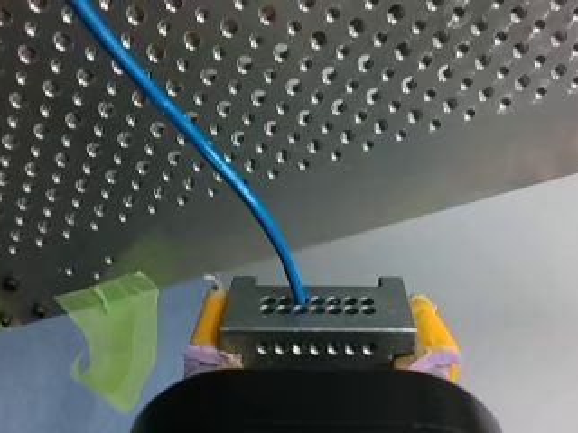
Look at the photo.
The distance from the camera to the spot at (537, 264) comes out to 599 mm.
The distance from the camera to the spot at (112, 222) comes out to 355 mm.
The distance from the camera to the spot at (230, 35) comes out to 278 mm.
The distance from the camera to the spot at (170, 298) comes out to 553 mm.
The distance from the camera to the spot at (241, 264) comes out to 384 mm.
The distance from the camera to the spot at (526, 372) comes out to 701 mm.
